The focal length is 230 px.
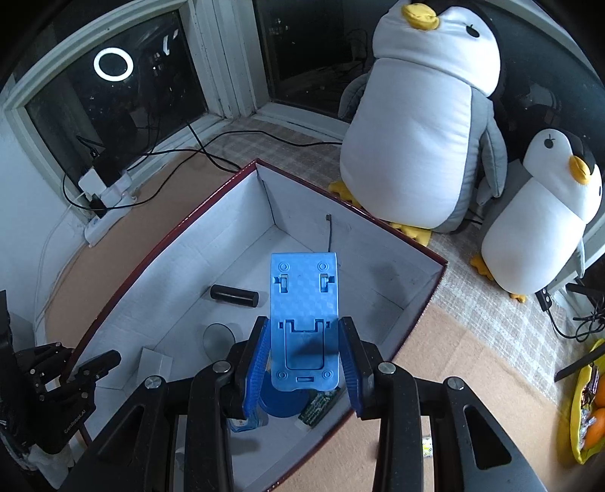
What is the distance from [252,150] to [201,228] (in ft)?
0.85

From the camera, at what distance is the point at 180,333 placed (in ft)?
0.75

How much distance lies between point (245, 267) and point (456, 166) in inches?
9.90

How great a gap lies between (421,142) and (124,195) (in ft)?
1.56

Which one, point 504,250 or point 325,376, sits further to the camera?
point 504,250

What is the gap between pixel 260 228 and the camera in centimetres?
27.0

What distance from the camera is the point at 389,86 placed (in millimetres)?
160

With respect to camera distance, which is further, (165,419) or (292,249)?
(292,249)

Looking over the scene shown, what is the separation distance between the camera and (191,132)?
0.43 m

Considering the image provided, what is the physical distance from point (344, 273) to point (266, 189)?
0.12m

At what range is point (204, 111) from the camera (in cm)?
44.7

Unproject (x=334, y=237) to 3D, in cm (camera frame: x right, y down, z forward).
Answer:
(2.8, -2.4, 21.7)

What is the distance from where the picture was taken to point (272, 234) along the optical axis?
0.28 meters

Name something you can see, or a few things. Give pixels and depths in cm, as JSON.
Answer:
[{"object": "box", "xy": [170, 242], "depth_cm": 17.3}]

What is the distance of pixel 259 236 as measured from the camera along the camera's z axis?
0.28 metres

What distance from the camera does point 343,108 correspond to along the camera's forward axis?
250 millimetres

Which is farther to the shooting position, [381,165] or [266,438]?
[381,165]

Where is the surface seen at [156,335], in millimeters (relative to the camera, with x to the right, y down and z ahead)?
(-166, 81, 216)
